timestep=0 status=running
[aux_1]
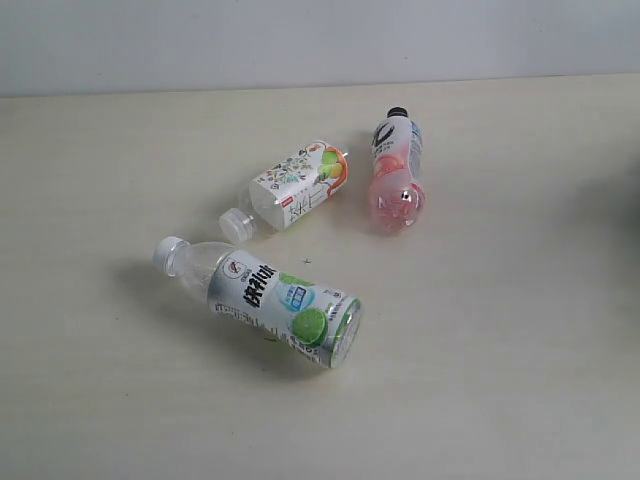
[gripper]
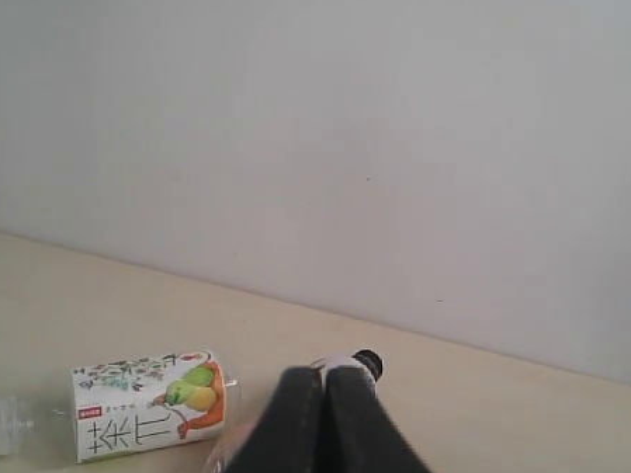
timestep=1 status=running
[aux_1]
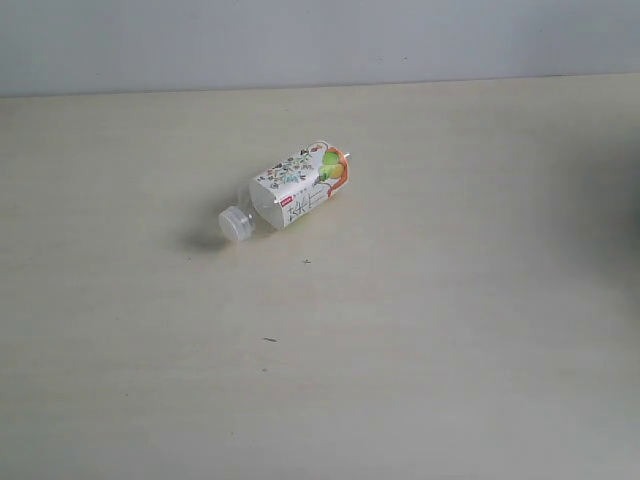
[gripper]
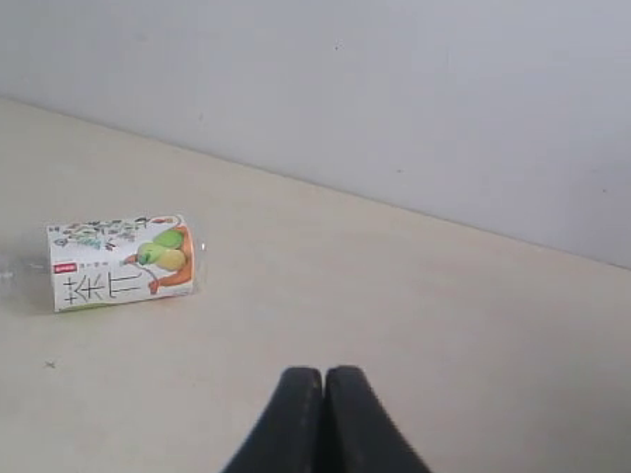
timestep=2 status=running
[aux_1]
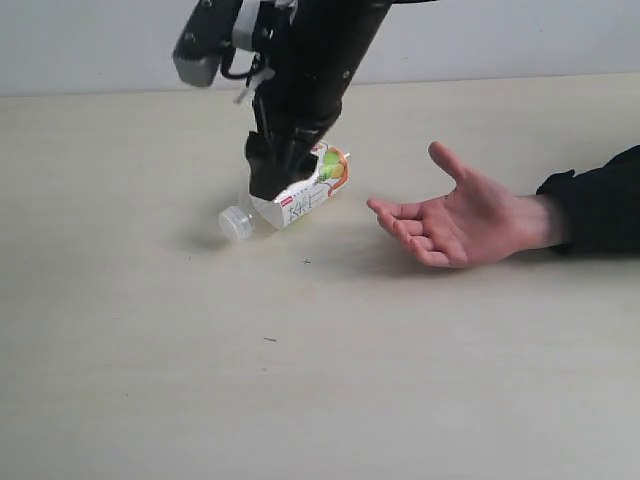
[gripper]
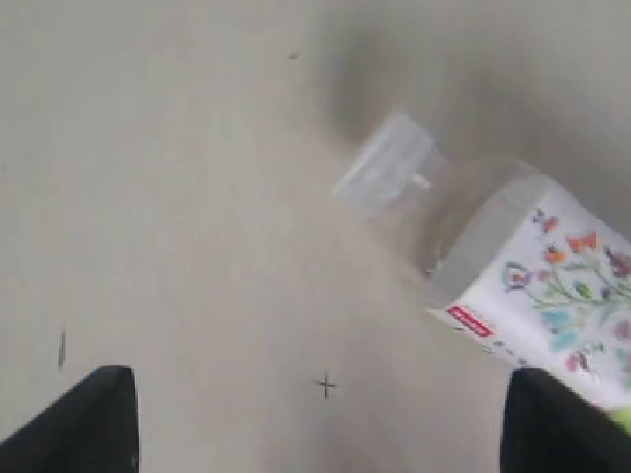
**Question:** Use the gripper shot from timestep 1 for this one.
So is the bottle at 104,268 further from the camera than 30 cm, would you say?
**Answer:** Yes

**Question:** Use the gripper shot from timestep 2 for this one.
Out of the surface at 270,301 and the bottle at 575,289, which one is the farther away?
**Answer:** surface at 270,301

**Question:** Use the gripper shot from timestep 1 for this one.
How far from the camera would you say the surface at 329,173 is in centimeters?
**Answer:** 81

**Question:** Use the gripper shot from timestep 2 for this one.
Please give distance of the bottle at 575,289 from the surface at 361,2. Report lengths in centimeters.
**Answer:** 15

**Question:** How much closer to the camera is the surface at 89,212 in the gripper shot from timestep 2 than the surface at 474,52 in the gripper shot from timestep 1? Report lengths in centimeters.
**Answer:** 41

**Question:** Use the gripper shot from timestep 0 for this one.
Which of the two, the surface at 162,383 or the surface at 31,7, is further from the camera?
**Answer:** surface at 31,7

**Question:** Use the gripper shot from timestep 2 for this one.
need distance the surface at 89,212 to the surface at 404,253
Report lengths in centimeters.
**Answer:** 13

